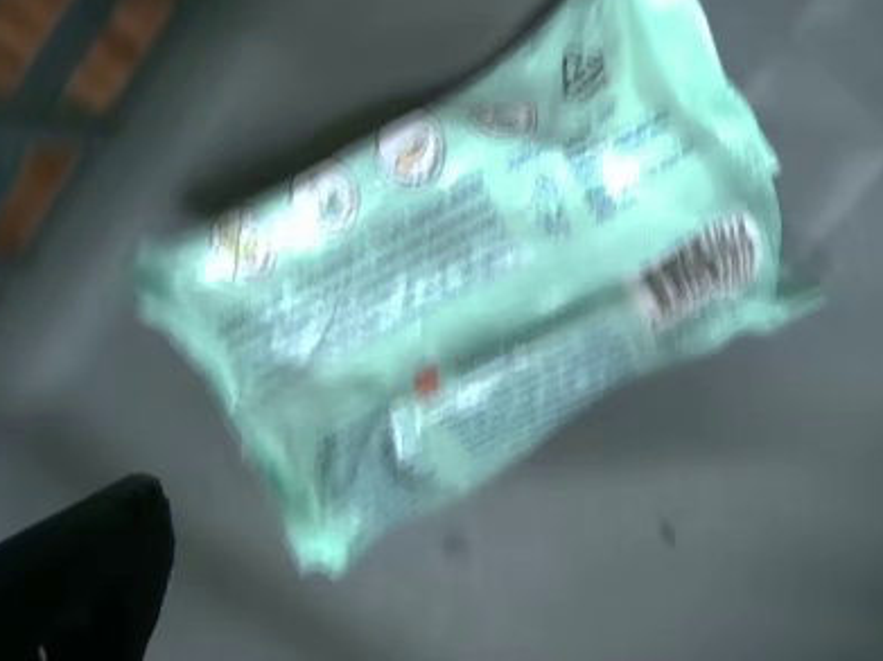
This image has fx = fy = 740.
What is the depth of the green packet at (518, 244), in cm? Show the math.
Real size ≈ 12.3 cm
Endpoints: (233, 425), (744, 102)
Apparent size = √((744 - 233)² + (425 - 102)²) = 605 px
Depth = focal length × real size / apparent size = 740 × 12.3 / 605 = 15.0 cm
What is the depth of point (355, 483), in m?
0.15
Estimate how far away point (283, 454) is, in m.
0.15
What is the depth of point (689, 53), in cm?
14.2
